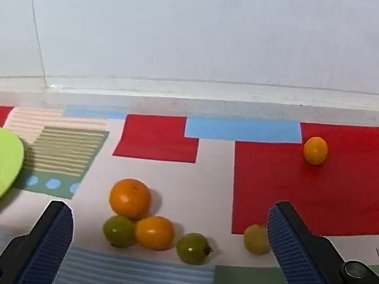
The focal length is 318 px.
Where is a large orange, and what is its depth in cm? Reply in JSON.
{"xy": [131, 198], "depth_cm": 28.6}
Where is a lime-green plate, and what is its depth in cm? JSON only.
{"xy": [5, 169], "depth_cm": 34.6}
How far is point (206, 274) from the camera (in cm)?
24.2
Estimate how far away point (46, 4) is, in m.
0.418
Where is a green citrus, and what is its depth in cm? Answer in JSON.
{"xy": [118, 230], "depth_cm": 26.2}
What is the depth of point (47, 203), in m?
0.317
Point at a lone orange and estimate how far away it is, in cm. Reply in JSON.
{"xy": [314, 149], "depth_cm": 34.9}
